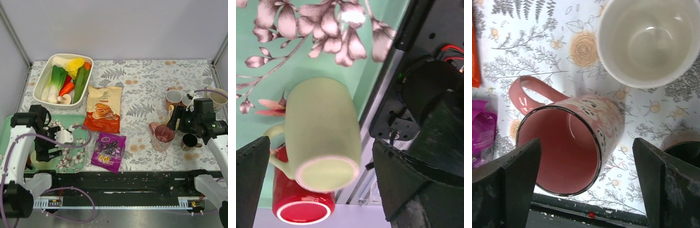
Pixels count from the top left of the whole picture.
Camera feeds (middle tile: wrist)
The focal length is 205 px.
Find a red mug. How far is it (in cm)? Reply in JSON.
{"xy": [303, 211], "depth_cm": 25.9}
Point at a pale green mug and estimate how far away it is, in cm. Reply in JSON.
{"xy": [322, 128], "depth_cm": 18.1}
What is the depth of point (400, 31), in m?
0.209
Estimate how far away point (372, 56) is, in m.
0.216
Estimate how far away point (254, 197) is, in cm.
11.6
